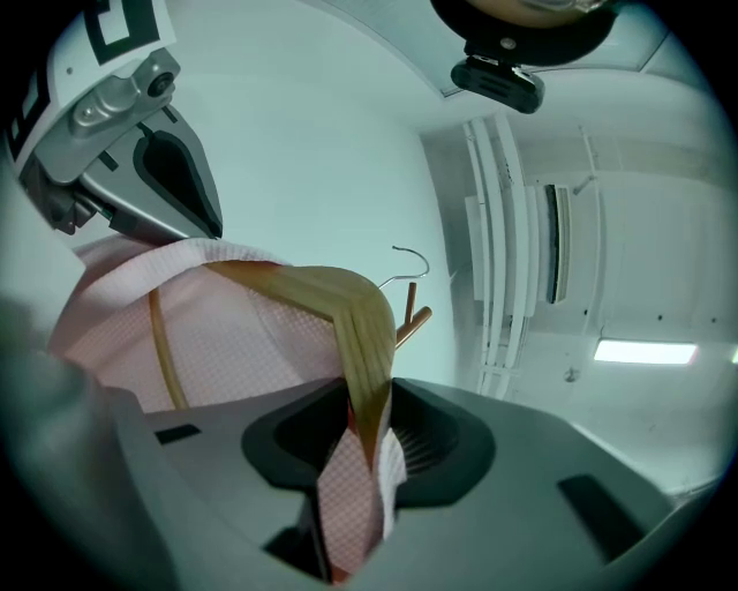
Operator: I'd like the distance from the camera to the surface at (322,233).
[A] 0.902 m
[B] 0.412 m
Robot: [B]
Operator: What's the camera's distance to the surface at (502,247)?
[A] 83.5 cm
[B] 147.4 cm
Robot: [A]
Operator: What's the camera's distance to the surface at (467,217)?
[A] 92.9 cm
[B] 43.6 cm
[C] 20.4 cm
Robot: [A]
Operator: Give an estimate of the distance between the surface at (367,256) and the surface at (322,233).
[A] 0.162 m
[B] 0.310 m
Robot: [A]
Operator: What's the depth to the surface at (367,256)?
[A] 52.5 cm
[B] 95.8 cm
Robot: [A]
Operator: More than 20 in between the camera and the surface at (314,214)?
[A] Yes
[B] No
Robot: [B]
